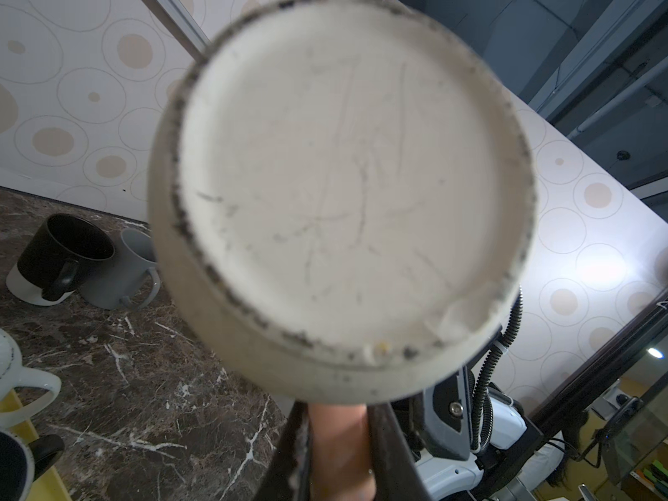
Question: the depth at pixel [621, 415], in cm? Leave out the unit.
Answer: 42.1

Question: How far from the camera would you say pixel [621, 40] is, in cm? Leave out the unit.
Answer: 176.4

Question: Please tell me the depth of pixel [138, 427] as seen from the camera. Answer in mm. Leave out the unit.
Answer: 393

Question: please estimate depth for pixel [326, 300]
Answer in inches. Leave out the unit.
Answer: 1.8

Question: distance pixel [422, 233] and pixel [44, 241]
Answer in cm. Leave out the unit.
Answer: 51.1

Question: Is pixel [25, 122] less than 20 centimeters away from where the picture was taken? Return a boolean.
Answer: false

